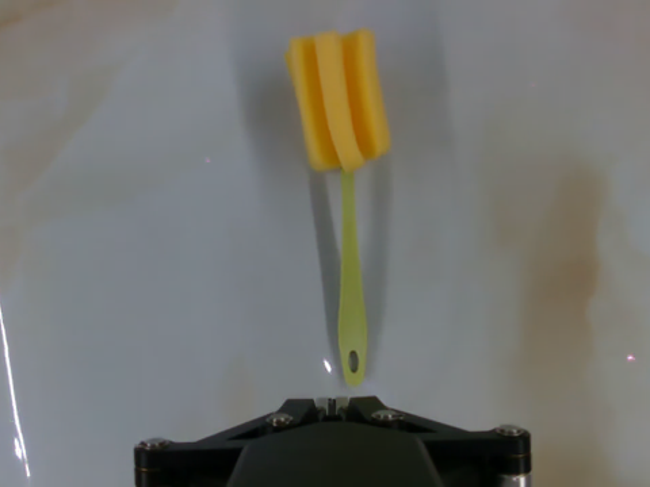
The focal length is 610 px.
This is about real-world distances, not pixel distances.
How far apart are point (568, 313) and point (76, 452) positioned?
304 millimetres

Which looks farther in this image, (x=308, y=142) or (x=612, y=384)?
(x=612, y=384)

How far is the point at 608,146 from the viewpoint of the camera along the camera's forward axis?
35.8 centimetres

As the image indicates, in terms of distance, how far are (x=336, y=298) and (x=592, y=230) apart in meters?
0.156

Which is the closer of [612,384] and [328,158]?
[328,158]

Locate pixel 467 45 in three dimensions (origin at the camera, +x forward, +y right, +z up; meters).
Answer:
(0.360, 0.084, 0.116)

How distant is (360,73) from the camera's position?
12.58 inches

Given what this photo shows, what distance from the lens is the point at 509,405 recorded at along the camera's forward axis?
0.362m

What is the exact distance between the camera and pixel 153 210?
0.365 meters

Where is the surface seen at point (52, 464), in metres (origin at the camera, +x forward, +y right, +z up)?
(0.368, -0.163, -0.132)

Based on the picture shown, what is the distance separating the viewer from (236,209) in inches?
14.34

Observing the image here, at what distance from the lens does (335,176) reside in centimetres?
36.3

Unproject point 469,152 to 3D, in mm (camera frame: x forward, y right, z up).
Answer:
(361, 85, 54)

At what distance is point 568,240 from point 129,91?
0.273 metres

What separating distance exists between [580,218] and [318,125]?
6.50 inches

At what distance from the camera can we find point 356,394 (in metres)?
0.363

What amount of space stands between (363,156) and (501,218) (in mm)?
95

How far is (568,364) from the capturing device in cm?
36.1

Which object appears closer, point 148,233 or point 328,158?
point 328,158

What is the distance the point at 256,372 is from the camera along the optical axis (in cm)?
36.5

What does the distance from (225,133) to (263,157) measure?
27mm
